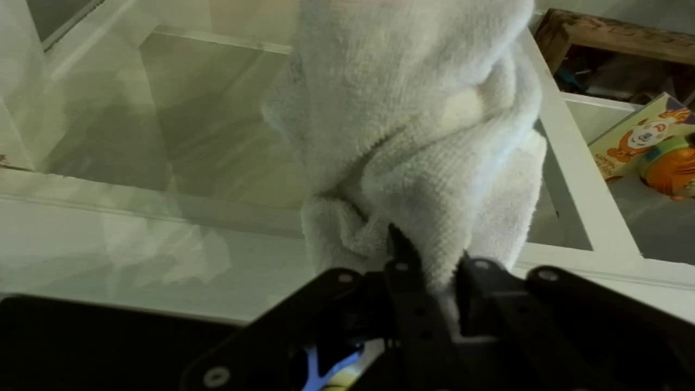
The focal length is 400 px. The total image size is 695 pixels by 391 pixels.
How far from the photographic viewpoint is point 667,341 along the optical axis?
9.3 cm

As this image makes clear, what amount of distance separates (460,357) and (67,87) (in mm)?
385

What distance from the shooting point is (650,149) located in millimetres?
556

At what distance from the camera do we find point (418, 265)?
5.14 inches

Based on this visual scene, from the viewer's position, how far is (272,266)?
26.4cm

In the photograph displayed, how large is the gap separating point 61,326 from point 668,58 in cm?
87.3

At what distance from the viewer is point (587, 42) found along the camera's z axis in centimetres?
66.2

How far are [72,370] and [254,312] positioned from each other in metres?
0.096

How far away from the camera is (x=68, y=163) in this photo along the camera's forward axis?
1.159 ft

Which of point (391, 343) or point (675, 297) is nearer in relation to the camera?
point (391, 343)

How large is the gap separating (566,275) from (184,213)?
9.68 inches

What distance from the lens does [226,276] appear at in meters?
0.255

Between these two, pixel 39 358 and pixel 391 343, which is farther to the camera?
pixel 39 358

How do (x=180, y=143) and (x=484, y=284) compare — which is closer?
(x=484, y=284)

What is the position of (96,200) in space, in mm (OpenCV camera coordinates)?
(-180, 2, 283)

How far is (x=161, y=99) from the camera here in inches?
21.38

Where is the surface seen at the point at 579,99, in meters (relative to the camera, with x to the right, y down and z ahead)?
(0.313, -0.134, 0.545)

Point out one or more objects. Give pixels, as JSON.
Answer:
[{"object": "white towel", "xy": [413, 163]}]
